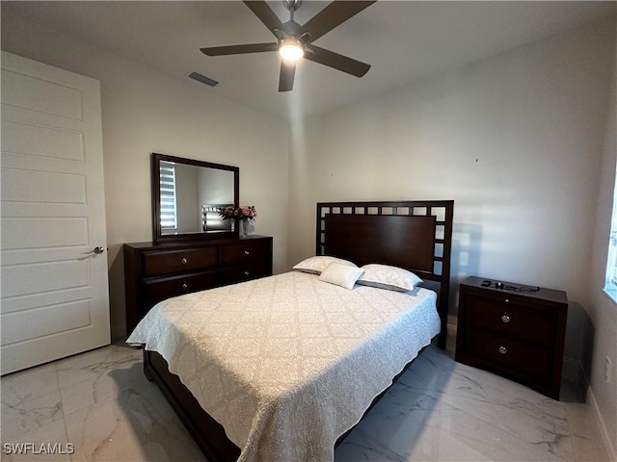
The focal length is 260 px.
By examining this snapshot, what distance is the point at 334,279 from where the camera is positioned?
101 inches

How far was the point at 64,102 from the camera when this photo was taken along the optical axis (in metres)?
2.18

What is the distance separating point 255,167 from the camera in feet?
12.7

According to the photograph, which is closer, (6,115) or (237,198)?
(6,115)

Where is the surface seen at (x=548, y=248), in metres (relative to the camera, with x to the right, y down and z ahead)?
(2.07, 0.15, 2.23)

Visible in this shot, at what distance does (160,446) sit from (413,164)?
3248mm

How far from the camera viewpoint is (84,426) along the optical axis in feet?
5.16

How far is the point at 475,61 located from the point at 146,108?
3.42 m

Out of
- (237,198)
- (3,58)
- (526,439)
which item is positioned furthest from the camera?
(237,198)

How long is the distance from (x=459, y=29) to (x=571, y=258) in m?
2.09

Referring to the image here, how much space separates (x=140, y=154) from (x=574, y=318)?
14.2 ft

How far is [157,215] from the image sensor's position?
2.90m

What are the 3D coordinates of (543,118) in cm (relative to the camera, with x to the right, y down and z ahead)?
(202, -97, 222)

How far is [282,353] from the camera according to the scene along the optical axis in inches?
50.8

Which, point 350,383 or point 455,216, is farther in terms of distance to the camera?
point 455,216

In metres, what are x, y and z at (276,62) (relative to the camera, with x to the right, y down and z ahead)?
(-0.33, -1.71, 2.61)

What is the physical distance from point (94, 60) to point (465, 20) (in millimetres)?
3276

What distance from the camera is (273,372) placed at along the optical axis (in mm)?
1146

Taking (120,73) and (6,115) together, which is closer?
(6,115)

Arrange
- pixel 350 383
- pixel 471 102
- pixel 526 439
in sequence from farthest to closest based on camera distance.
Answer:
pixel 471 102 → pixel 526 439 → pixel 350 383

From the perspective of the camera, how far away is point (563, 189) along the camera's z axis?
2150 mm

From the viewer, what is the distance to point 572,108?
6.88ft

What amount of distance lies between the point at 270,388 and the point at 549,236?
259 cm
